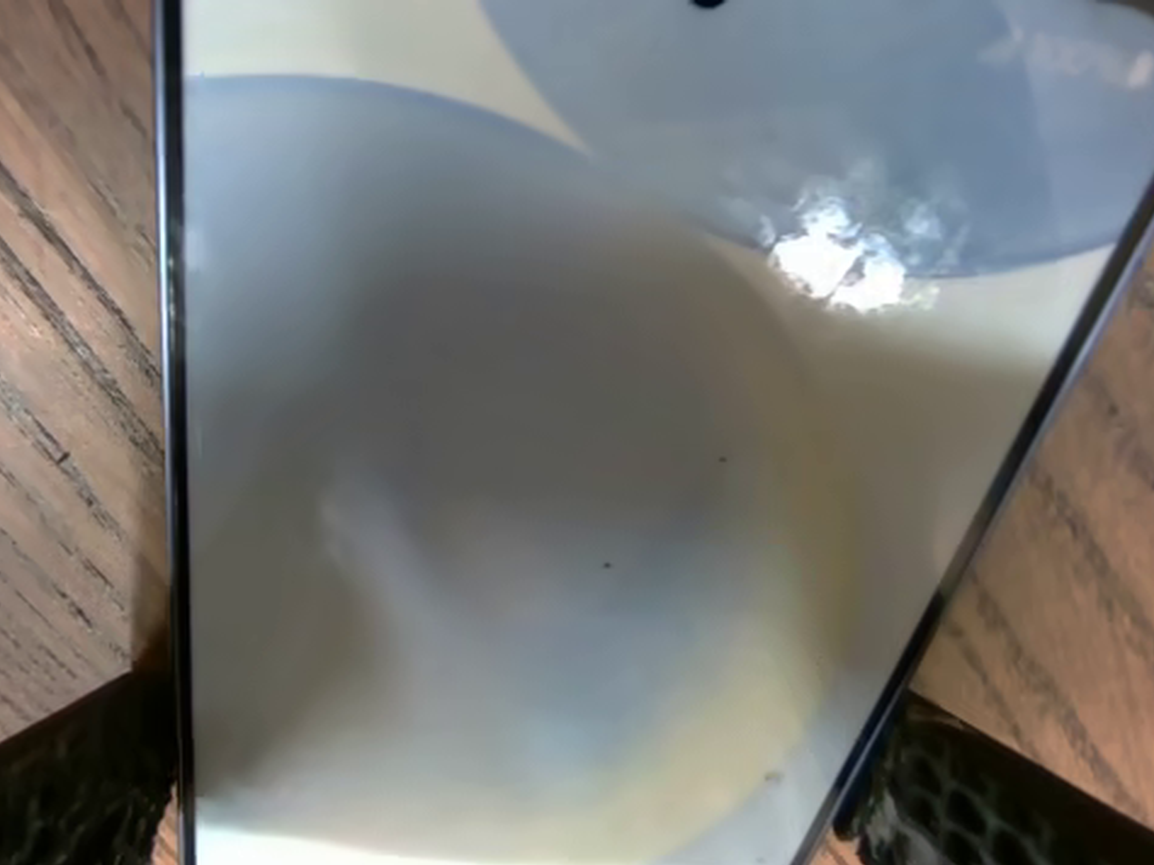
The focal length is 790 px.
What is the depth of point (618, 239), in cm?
7.0
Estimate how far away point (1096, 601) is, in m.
0.087
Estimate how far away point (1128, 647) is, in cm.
9.0
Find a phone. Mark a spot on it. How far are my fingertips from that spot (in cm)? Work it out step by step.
Where the fingertips would meet: at (509, 718), depth: about 9.5 cm
Phone: at (647, 270), depth: about 7.1 cm
Forward = object depth - fingertip depth = 7.1 - 9.5 = -2.4 cm
Right of the fingertips: about 1.3 cm
Down from the fingertips: about -4.9 cm
Straight-line distance = sqrt(forward^2 + right^2 + down^2) = sqrt((-2.4)^2 + 1.3^2 + (-4.9)^2) = 5.6 cm
